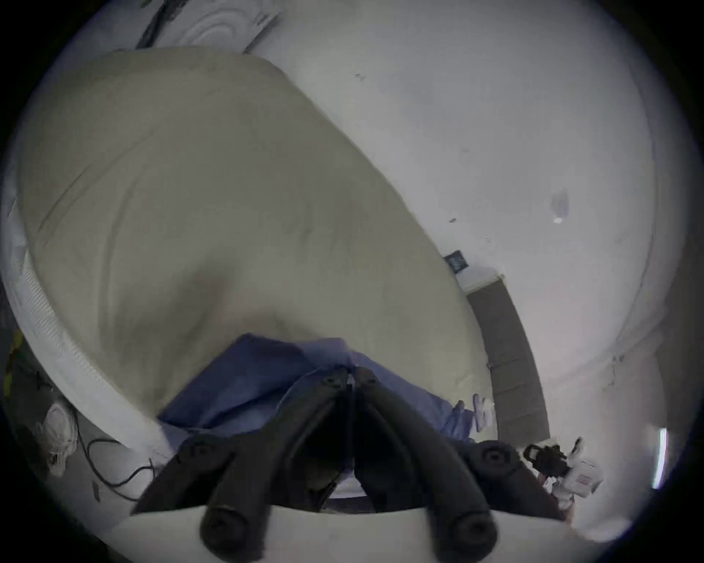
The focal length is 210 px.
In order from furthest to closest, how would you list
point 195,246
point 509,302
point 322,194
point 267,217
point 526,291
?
point 526,291, point 509,302, point 322,194, point 267,217, point 195,246

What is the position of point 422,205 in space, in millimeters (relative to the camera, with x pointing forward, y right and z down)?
(1129, 414, -451)

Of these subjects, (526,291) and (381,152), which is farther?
(526,291)

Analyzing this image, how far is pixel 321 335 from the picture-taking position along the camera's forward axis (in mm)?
257

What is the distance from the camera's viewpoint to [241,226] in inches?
8.84

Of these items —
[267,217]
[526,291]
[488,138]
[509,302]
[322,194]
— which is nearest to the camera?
[267,217]

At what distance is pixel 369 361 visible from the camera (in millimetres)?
297

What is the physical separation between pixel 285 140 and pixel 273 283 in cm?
35.2

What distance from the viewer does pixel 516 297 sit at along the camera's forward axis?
142.5 centimetres

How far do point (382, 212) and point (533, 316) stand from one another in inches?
77.48

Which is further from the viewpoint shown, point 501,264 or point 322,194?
point 501,264

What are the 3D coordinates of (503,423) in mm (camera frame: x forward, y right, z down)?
(681, 734, 688)

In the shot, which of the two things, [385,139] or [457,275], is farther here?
[457,275]

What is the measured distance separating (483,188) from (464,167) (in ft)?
0.58

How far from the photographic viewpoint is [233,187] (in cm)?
23.2

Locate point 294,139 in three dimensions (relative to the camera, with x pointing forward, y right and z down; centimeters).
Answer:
(40.9, -13.9, -34.0)

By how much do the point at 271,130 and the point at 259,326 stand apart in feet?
1.35

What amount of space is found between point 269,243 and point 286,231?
4.1 cm

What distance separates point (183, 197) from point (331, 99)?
1.05 metres

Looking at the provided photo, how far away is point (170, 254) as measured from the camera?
147 mm

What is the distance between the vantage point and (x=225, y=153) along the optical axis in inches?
9.32

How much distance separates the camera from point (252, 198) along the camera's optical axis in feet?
0.83

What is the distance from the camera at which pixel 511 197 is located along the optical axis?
3.136 ft
